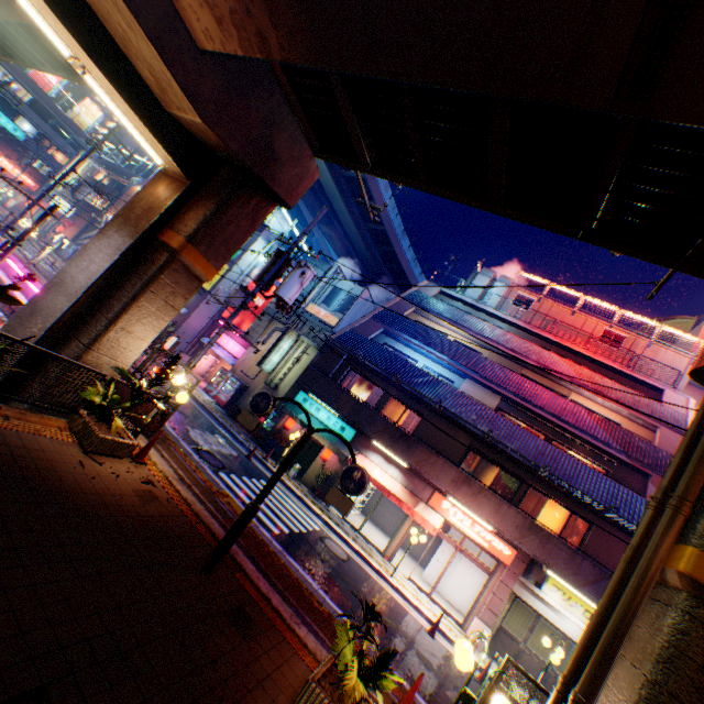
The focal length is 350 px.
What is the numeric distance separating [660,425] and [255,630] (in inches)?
849

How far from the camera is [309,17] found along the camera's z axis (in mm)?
4766

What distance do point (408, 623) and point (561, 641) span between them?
6662 mm

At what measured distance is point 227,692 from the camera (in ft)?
14.9

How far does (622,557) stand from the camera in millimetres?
4887

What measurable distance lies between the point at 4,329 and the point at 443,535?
58.3ft

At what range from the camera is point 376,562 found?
15281mm

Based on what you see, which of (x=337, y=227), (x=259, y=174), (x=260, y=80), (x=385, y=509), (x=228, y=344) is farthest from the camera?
(x=337, y=227)

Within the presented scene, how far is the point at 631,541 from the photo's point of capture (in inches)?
193

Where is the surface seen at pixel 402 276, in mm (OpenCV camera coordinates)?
(6869, -10342, 48312)

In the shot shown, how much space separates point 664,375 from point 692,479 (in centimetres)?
2272

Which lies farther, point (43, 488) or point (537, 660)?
point (537, 660)

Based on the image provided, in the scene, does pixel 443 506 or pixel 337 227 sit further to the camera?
pixel 337 227

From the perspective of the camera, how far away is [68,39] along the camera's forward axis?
6.53 metres

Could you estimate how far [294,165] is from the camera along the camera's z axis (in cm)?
959

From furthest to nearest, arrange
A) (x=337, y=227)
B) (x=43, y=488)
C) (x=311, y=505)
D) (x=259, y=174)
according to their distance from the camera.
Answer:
(x=337, y=227) → (x=311, y=505) → (x=259, y=174) → (x=43, y=488)

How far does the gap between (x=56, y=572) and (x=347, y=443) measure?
4.42m

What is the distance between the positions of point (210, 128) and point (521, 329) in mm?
23383

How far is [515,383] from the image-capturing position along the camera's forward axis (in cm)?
1958

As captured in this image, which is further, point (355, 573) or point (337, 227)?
point (337, 227)

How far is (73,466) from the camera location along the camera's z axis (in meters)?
6.57

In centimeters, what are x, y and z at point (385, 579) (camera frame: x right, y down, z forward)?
(138, 934, 1448)

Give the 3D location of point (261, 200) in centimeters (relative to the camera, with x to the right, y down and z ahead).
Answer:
(-257, -428, 996)
